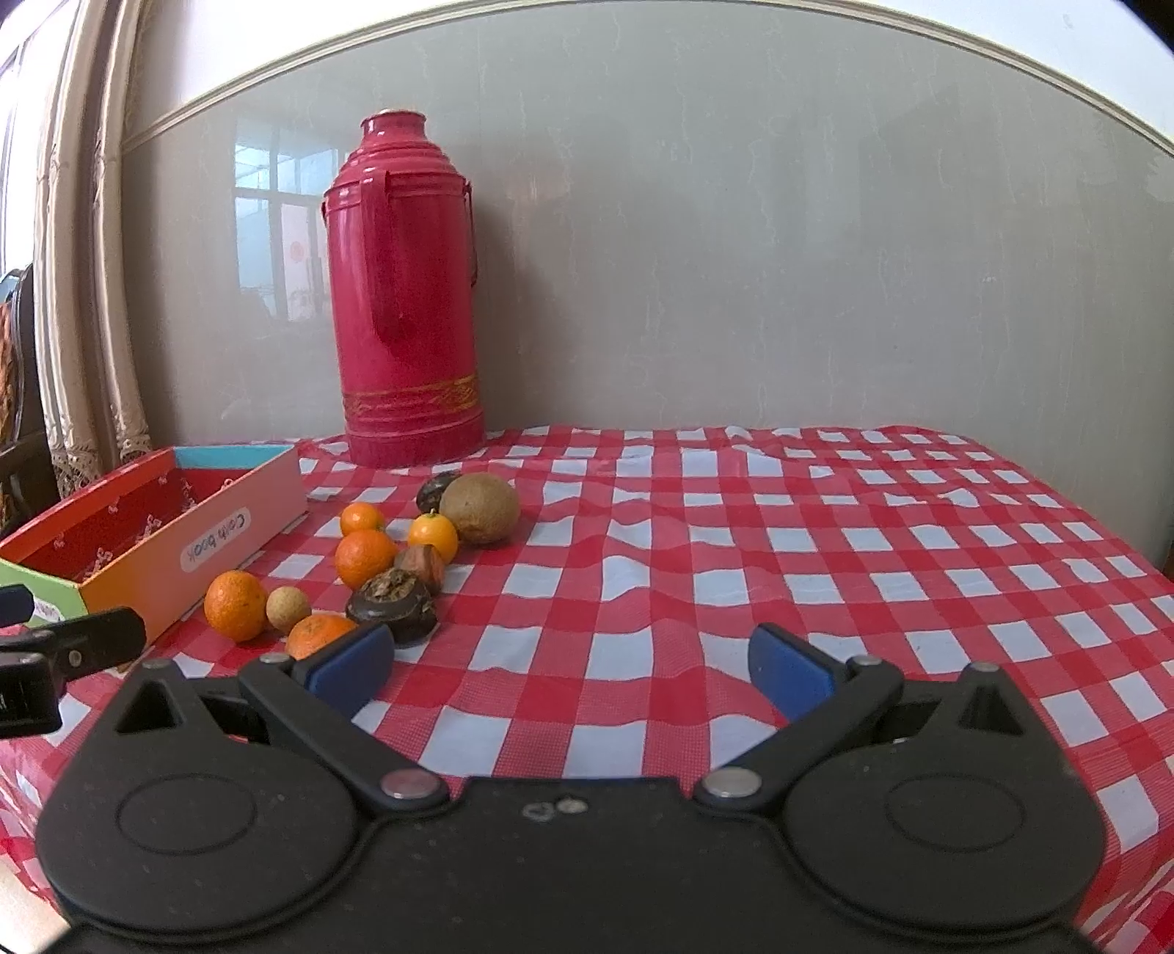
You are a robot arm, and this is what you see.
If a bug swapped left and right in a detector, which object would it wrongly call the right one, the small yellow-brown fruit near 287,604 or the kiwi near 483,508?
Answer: the small yellow-brown fruit
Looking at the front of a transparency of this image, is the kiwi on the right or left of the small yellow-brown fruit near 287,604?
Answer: right
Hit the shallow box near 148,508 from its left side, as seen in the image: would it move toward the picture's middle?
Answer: yes
